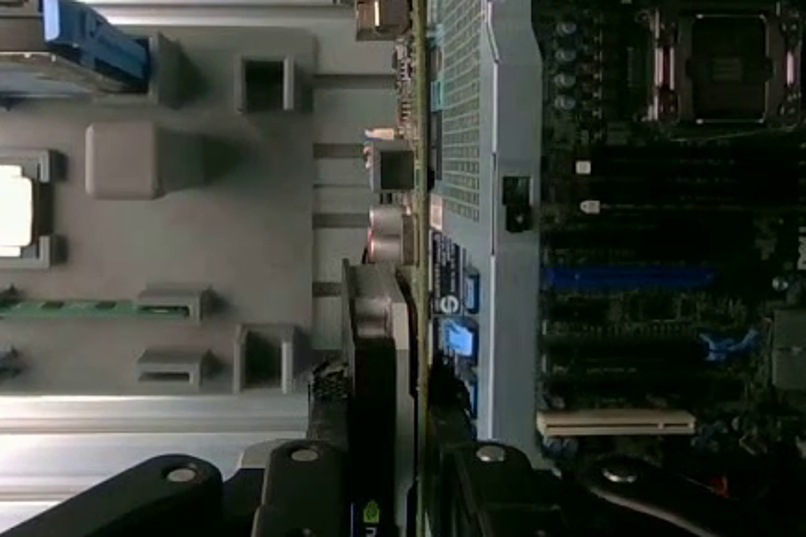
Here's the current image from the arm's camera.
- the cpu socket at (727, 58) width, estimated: 8.4 cm
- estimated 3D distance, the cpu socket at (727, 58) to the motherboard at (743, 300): 13.7 cm
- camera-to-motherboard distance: 41.2 cm
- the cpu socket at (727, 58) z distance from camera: 40.4 cm
